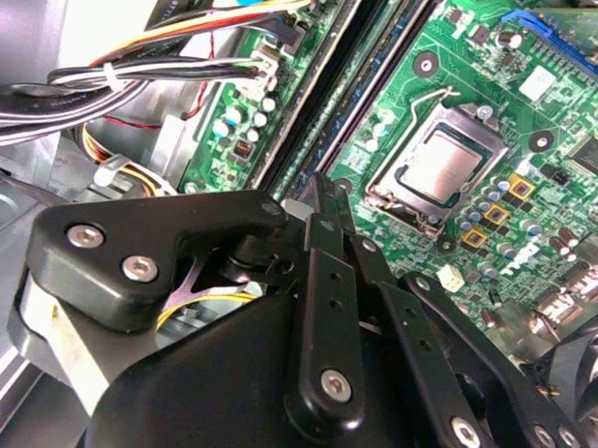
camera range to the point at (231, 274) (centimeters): 11.3
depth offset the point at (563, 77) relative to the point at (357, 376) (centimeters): 11.4
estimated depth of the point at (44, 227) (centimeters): 7.1
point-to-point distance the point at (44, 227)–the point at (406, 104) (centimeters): 16.9
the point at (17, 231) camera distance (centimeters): 14.8
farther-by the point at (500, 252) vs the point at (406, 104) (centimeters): 4.2
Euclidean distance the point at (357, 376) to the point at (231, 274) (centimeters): 5.5
